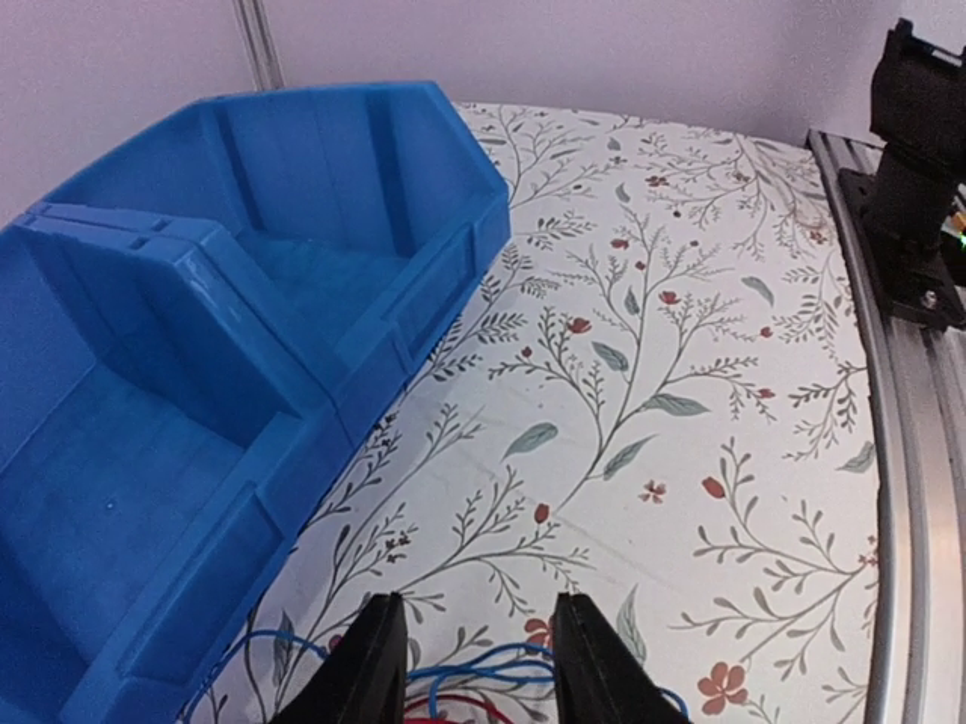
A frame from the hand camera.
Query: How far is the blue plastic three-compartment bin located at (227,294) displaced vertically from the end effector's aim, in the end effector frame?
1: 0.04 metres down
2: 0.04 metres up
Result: 2
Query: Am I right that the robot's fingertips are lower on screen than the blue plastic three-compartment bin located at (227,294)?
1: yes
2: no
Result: 1
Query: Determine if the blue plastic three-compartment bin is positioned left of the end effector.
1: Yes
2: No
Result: 1
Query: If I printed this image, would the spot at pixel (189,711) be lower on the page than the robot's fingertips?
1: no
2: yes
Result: 2
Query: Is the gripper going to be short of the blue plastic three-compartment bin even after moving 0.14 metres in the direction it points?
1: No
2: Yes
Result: 1
